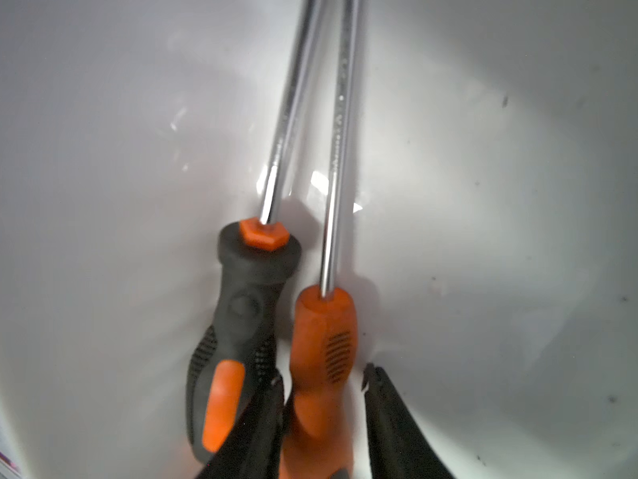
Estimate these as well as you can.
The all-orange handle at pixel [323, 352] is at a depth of 8.4 centimetres.
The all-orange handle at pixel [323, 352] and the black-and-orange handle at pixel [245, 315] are 2.6 centimetres apart.
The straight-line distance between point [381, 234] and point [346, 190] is 1.7 centimetres.
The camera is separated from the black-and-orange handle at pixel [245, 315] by 8.3 centimetres.
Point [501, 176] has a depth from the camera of 7.0 centimetres.
